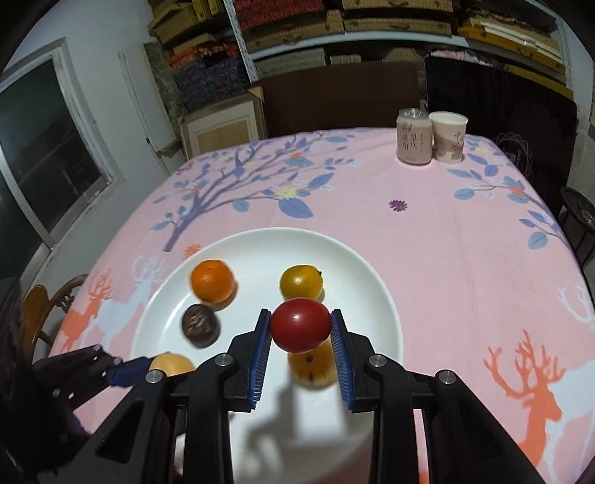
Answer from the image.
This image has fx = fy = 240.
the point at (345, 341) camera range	9.1 cm
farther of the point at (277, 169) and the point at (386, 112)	The point at (386, 112)
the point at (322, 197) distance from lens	35.0 cm
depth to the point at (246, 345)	9.1 cm
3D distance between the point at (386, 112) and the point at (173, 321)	124.6 cm
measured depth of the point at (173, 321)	23.0 cm
